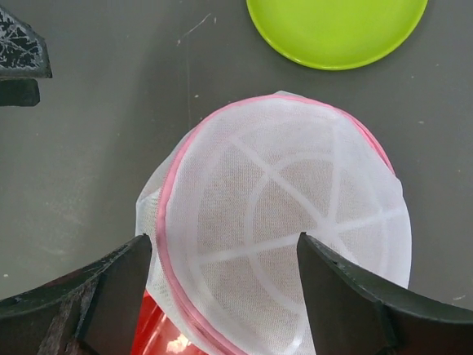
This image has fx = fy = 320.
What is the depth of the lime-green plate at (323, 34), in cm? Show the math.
True size ≈ 12.0 cm
Edges: (261, 35), (408, 35)
Size in the image = 408 - 261 = 147 px
Distance = focal length * true size / size in the image = 320 * 12.0 / 147 = 26.1 cm
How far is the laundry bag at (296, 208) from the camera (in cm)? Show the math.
True size ≈ 16.1 cm
Edges: (186, 336), (366, 129)
Size in the image = sqrt((366 - 186)^2 + (336 - 129)^2) = 274 px
Distance = focal length * true size / size in the image = 320 * 16.1 / 274 = 18.8 cm
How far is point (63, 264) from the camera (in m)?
0.292
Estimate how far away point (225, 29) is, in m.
0.288
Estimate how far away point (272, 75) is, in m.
0.283
